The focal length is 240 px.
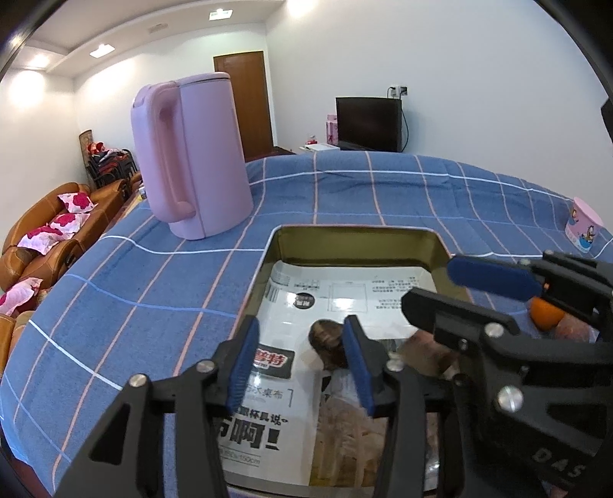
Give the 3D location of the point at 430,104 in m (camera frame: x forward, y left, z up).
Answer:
(1.072, -0.839, 1.008)

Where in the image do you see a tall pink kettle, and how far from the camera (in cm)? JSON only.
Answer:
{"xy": [192, 153], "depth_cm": 23.0}

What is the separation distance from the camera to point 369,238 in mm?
204

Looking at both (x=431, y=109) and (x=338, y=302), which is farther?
(x=431, y=109)

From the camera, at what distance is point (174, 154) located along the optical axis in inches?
8.65

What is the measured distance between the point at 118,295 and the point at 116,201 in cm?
287.7

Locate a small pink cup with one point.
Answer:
(584,224)

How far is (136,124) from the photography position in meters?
0.153

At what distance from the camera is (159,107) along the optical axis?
16.1cm

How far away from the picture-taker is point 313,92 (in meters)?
2.254

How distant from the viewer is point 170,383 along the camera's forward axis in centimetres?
6.9

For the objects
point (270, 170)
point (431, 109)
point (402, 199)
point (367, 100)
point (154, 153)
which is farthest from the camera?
point (367, 100)

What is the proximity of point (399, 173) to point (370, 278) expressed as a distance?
8.72 inches

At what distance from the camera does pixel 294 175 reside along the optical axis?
1.201 ft

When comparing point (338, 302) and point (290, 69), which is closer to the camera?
point (338, 302)

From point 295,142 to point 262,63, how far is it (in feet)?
5.896

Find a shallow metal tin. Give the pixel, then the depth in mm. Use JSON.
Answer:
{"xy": [351, 239], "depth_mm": 208}

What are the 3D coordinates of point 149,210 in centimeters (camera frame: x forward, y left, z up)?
(33.8, 26.0, 9.0)

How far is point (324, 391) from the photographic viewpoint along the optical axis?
0.436ft

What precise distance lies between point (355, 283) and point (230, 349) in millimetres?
143
